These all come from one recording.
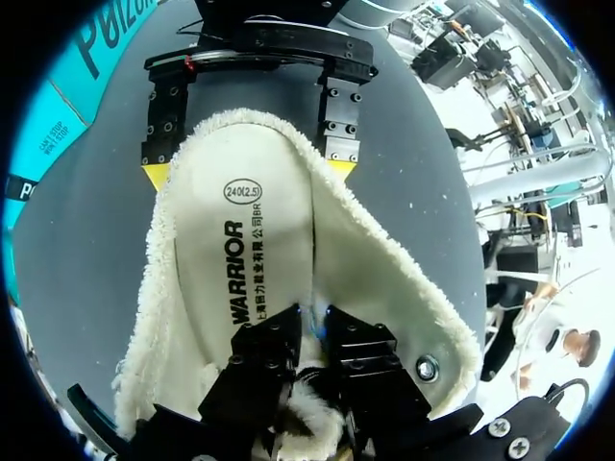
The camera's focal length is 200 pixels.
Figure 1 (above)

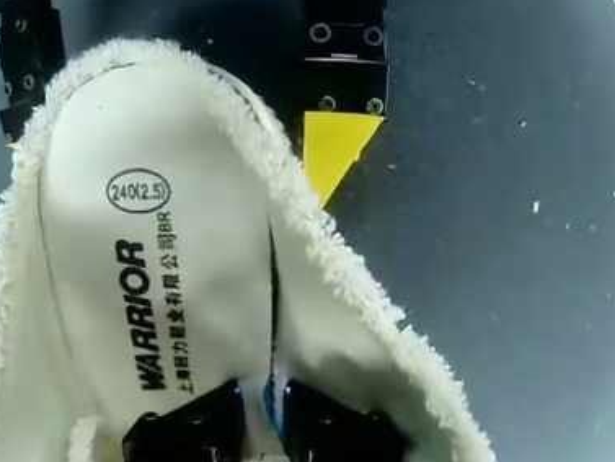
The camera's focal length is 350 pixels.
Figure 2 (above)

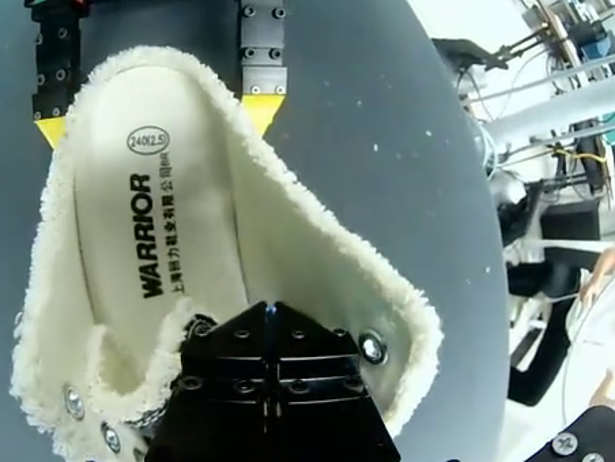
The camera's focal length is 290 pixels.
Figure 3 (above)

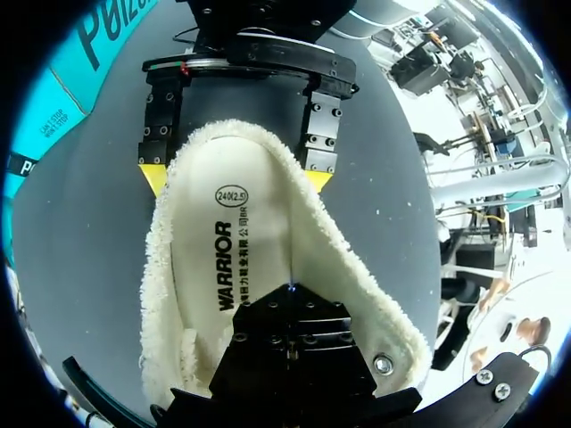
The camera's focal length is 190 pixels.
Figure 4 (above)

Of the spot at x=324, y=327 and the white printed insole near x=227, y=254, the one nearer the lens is the spot at x=324, y=327.
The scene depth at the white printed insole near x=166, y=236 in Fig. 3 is 10.7 cm.
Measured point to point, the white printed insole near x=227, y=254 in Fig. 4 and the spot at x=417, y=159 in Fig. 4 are 24.8 cm apart.
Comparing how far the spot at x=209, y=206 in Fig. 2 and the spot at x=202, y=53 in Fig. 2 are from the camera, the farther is the spot at x=202, y=53 in Fig. 2.
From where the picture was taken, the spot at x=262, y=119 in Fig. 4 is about 13.7 cm away.
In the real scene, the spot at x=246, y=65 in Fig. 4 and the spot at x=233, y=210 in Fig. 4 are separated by 8.2 cm, point to point.
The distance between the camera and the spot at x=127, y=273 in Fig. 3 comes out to 9.9 cm.
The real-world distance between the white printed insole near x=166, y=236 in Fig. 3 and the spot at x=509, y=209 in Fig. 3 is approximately 107.9 cm.
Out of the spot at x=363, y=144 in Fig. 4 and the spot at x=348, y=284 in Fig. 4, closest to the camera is the spot at x=348, y=284 in Fig. 4.
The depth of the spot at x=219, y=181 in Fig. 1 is 8.5 cm.
